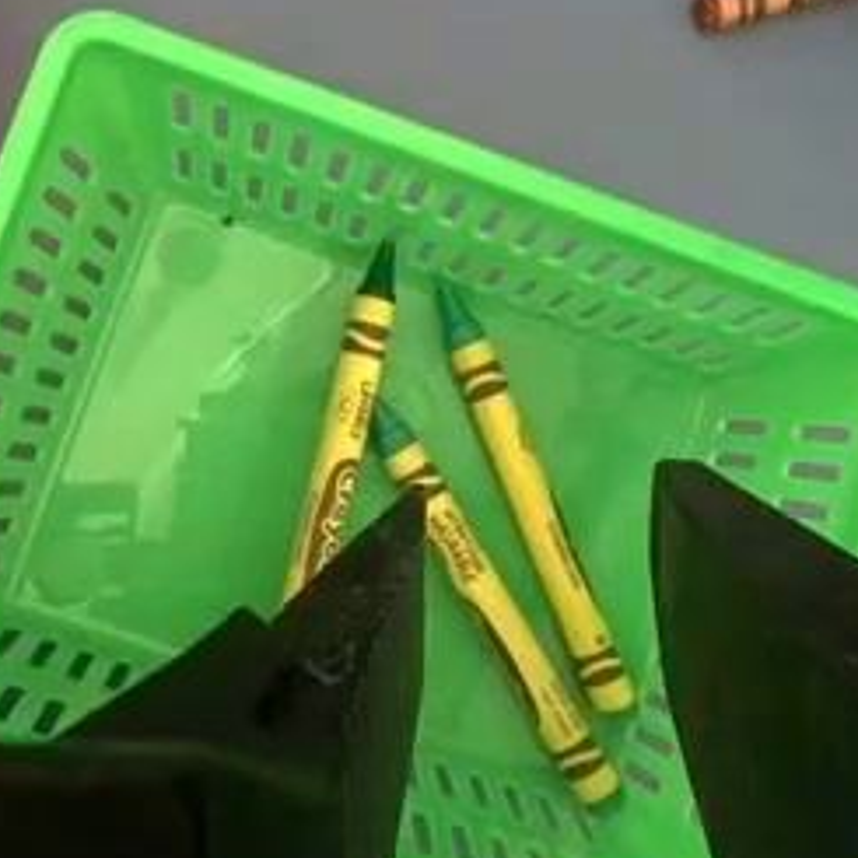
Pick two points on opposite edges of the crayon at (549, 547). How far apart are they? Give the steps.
True size ~ 8.9 cm
Opposite edges: (443, 283), (615, 709)
Apparent size = sqrt((615 - 443)**2 + (709 - 283)**2) = 459 px
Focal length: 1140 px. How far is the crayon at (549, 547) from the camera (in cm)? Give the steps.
Distance = focal length * true size / apparent size = 1140 * 8.9 / 459 = 22.1 cm
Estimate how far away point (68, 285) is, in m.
0.203
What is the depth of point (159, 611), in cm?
21.9
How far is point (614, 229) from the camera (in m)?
0.182
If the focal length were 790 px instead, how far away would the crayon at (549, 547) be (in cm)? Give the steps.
Distance = focal length * true size / apparent size = 790 * 8.9 / 459 = 15.3 cm
